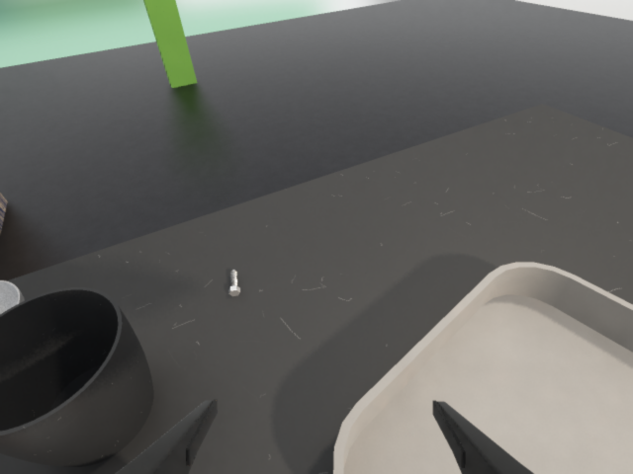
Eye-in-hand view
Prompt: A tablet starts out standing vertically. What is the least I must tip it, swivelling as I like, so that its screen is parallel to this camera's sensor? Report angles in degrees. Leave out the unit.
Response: 43

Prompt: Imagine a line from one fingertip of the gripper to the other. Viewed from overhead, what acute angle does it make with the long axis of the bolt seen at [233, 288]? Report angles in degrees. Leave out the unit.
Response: 78

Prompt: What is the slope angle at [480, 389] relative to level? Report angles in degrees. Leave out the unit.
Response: 0

